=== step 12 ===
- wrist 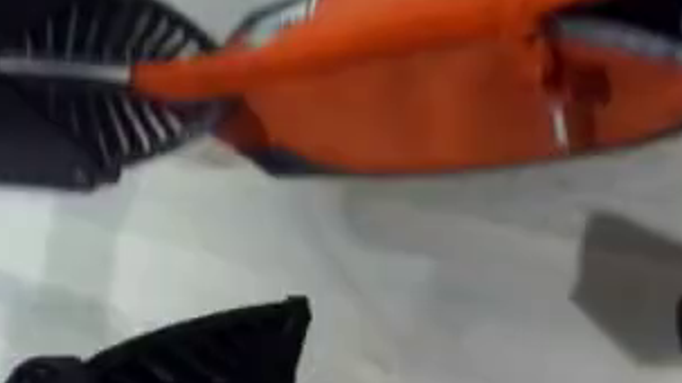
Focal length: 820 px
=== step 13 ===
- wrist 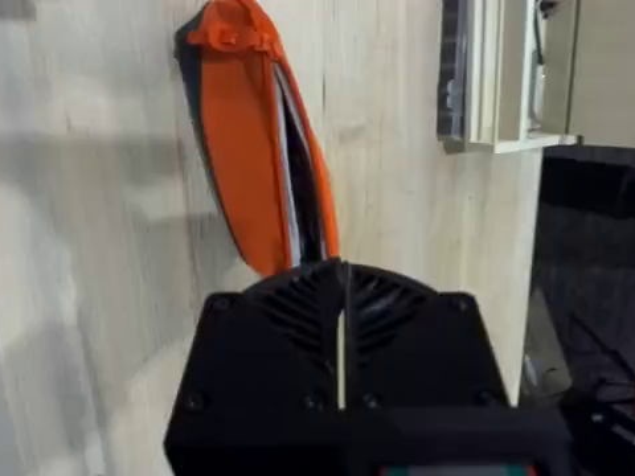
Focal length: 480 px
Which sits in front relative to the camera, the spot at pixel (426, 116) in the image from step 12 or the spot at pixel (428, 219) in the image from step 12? The spot at pixel (426, 116) in the image from step 12.
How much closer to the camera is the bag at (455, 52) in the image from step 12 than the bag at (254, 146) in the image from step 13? 9.4cm.
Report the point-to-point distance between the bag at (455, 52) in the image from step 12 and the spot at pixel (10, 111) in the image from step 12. 16.3cm.
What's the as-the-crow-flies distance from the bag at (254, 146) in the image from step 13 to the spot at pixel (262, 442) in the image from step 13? 27.6cm.
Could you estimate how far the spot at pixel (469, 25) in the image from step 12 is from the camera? 24.1cm.
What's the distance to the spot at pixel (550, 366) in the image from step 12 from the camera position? 33.4cm.
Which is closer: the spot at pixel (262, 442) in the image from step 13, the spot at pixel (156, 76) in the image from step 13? The spot at pixel (262, 442) in the image from step 13.
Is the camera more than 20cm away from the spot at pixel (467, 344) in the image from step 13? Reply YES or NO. NO.
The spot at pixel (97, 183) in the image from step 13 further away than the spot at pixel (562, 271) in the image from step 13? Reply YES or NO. NO.
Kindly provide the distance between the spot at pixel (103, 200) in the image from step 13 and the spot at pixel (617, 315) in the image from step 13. 283.2cm.
